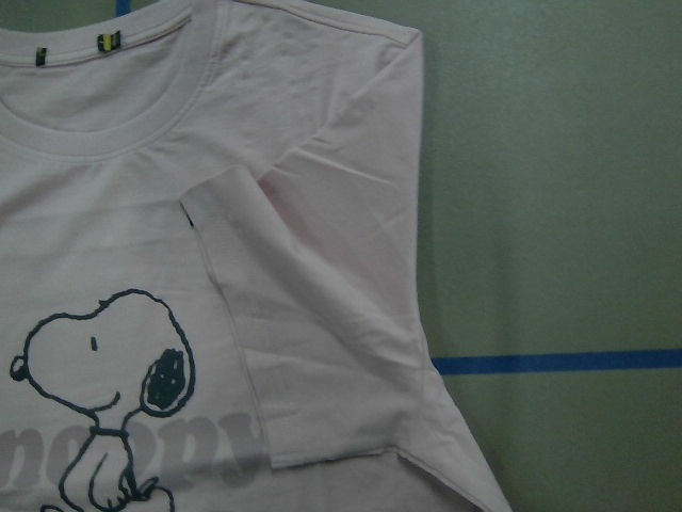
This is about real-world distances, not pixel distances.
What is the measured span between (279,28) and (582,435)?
297 mm

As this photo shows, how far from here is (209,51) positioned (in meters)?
0.315

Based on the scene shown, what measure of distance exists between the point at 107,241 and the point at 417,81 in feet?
0.709

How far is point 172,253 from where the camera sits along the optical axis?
0.996 ft

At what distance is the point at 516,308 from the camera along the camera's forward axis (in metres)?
0.275

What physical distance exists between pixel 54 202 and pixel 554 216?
309 mm

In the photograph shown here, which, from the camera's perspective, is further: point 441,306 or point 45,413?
point 45,413

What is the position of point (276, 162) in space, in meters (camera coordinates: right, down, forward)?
(-0.040, -0.056, 0.302)

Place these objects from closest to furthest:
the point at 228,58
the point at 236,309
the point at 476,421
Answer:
the point at 476,421, the point at 236,309, the point at 228,58

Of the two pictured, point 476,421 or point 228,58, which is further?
point 228,58

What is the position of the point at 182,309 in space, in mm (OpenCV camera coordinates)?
(-97, 34, 299)

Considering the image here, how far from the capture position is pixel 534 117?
28.5cm

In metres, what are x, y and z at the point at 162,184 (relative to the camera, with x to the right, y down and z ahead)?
(-0.113, -0.044, 0.311)

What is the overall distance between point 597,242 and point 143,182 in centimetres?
27.3

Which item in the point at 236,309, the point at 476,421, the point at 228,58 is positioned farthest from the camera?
the point at 228,58

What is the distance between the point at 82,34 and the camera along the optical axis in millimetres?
329

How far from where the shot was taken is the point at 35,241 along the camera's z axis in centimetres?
31.7

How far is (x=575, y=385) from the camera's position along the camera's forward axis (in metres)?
0.267

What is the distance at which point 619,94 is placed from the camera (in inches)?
11.02

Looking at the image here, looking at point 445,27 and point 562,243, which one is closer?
point 562,243

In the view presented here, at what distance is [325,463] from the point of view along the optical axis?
0.912 ft

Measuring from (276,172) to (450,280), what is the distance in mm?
123

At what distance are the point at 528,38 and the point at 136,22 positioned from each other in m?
0.249
